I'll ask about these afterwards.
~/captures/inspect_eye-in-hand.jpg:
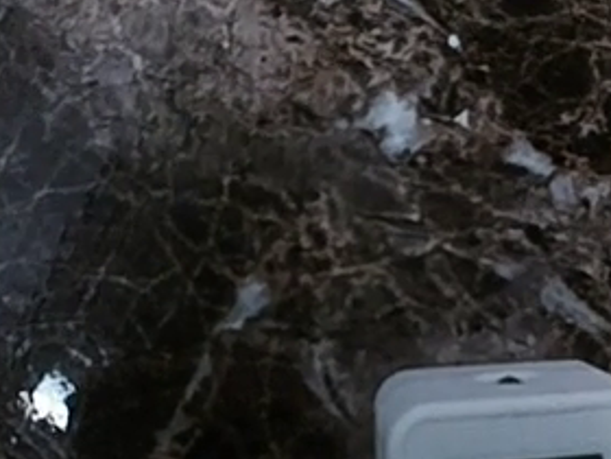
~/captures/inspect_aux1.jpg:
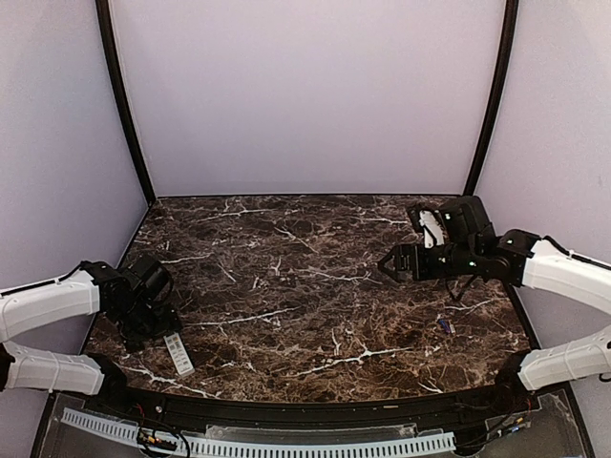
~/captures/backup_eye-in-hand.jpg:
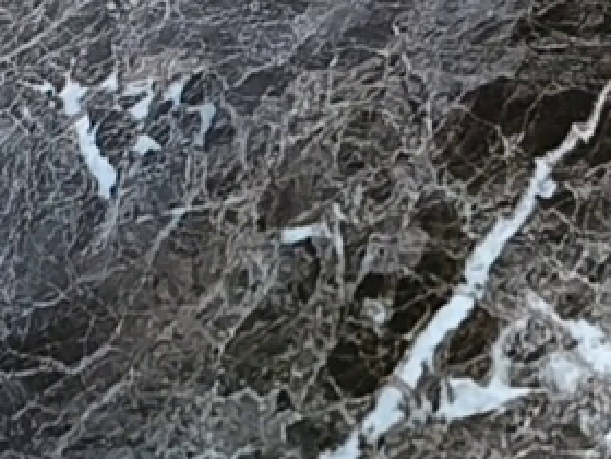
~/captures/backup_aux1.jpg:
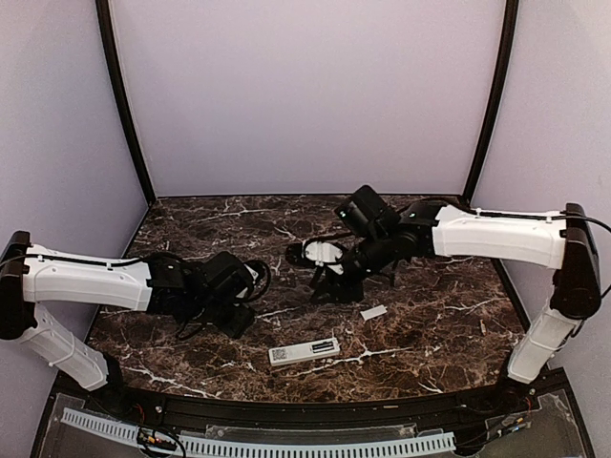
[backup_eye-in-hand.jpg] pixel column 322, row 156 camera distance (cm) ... 18.1
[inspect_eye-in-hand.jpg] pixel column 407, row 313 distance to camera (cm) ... 10.4
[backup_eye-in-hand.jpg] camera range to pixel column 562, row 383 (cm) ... 15.6
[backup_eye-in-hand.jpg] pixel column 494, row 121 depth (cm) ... 17.5
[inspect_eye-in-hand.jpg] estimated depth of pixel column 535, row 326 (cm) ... 10.5
